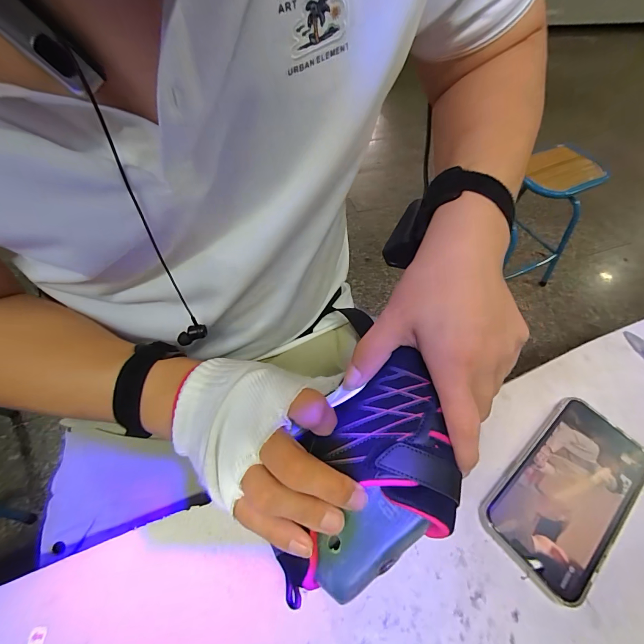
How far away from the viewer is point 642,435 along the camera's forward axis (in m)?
0.312

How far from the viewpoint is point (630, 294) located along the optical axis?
1508 mm

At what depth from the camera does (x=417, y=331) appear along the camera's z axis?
233 mm

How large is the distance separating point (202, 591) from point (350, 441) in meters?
0.153

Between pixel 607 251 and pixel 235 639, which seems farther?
pixel 607 251

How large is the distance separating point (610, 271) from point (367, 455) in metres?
1.949

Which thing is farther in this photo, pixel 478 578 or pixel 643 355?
pixel 643 355

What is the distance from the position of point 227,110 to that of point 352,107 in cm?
8.4

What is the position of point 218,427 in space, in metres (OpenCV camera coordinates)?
(-0.068, 0.069, 0.219)

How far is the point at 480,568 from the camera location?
0.255 metres

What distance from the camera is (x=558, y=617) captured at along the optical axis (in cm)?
24.2

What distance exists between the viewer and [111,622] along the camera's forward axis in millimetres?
224

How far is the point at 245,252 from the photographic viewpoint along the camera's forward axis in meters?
0.280

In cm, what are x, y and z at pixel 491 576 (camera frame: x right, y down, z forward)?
(12.7, 19.1, 25.3)

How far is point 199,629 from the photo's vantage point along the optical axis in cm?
22.8

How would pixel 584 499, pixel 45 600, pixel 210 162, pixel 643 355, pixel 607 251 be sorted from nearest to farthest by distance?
pixel 210 162
pixel 45 600
pixel 584 499
pixel 643 355
pixel 607 251

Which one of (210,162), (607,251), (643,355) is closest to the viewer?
(210,162)

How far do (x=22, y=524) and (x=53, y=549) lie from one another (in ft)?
2.449

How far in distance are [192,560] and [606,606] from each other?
0.306 metres

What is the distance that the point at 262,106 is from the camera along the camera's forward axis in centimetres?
19.8

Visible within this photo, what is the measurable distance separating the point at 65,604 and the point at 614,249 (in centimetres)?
221.2

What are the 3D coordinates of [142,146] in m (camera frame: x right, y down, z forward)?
(-0.102, -0.100, 0.190)
